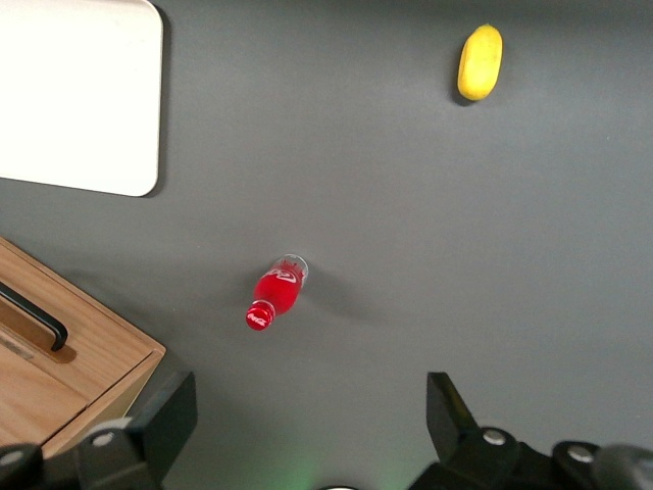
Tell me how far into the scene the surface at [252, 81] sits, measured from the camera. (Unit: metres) 0.55
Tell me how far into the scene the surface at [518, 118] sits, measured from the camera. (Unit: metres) 0.54
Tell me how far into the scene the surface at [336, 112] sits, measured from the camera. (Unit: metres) 0.55
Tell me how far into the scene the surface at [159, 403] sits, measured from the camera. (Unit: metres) 0.12
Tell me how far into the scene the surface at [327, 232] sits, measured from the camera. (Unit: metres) 0.59
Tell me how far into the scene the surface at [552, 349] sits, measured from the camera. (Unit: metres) 0.61
